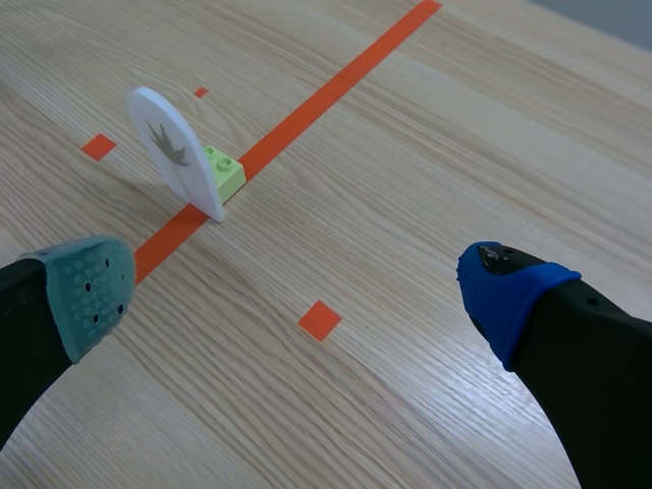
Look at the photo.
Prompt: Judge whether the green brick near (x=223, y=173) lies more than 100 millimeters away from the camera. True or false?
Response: True

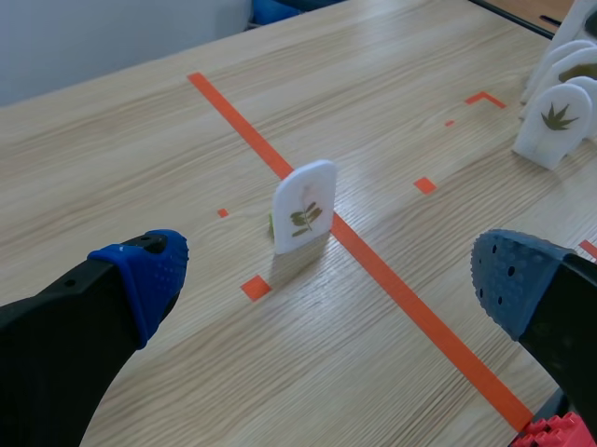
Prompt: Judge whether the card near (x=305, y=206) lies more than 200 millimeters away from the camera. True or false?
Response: True

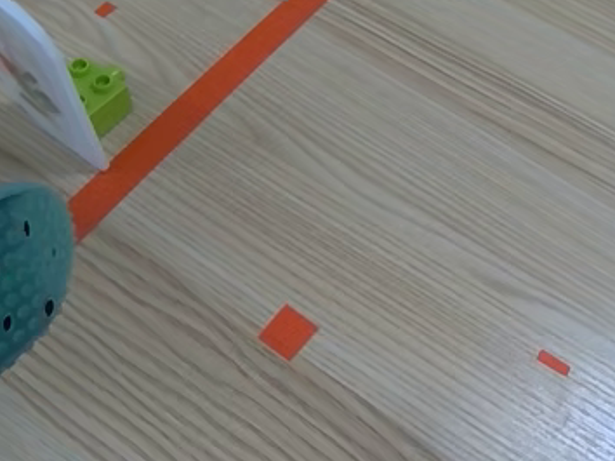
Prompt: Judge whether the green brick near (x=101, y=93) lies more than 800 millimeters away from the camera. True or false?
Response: False

